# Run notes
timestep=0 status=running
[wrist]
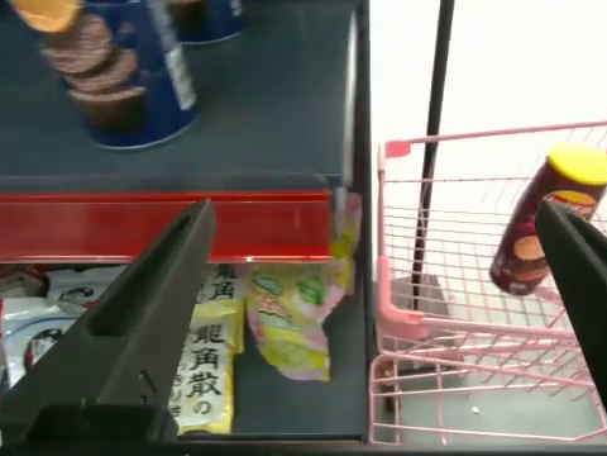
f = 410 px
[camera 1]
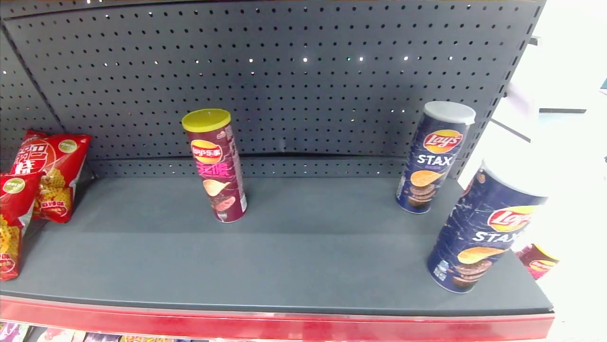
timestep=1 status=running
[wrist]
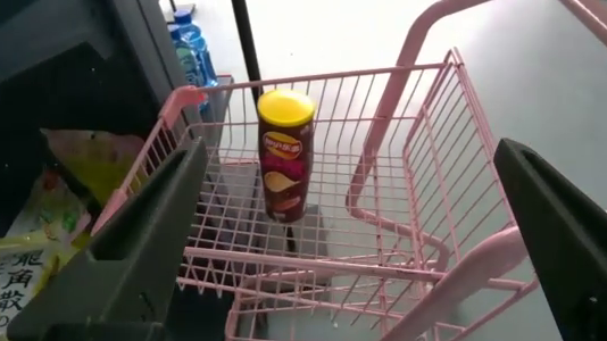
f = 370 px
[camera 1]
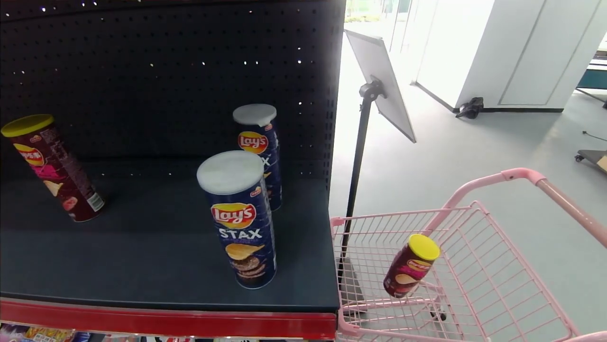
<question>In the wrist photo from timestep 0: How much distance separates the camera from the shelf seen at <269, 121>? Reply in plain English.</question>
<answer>25.0cm.</answer>
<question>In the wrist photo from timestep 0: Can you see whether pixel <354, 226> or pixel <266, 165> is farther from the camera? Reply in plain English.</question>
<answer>Pixel <354, 226>, I'd say.</answer>
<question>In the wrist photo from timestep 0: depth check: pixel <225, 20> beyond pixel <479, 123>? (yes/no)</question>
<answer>No.</answer>
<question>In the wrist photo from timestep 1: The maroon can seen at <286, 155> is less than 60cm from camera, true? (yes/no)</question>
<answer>Yes.</answer>
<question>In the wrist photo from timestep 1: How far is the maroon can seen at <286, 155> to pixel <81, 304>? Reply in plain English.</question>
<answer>Around 41.4cm.</answer>
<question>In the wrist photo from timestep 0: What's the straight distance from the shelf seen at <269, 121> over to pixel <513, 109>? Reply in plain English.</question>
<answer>That's roughly 215.5cm.</answer>
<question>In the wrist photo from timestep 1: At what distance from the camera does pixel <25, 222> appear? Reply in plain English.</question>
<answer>About 69.5cm.</answer>
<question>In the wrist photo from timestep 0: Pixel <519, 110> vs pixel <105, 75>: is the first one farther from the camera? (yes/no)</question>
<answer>Yes.</answer>
